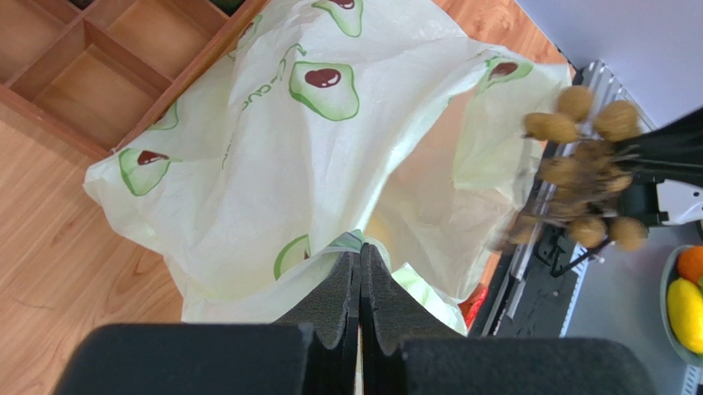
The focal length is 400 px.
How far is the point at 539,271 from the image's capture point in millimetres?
576

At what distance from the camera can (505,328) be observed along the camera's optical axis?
0.537 metres

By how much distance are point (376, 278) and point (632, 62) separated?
813 mm

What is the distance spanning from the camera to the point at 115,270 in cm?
35.7

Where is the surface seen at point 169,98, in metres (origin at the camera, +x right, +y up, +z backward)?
(-0.158, 0.087, -0.348)

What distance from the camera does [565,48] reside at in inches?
28.56

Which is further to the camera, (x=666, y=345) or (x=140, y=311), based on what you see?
(x=666, y=345)

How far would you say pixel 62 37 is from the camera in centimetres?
32.4

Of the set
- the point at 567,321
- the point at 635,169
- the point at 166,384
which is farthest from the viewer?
the point at 567,321

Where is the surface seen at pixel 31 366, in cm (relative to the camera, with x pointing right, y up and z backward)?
(-26.1, -13.8, -32.4)

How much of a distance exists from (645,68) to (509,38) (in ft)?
0.936

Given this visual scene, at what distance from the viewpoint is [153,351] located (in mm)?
32

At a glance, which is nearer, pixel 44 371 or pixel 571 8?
pixel 44 371

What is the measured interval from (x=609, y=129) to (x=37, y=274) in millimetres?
448

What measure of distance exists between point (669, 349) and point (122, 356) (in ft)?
3.050

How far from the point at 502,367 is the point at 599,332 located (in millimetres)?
733

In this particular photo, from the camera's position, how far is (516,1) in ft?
2.167

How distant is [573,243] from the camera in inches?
23.80

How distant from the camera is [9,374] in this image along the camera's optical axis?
31.8 cm

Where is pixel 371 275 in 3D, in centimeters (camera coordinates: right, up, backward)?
(0.6, -2.2, -11.1)

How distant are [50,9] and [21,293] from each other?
9.48 inches

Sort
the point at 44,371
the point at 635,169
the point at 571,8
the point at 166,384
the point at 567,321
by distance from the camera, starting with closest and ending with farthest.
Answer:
the point at 166,384
the point at 635,169
the point at 44,371
the point at 567,321
the point at 571,8
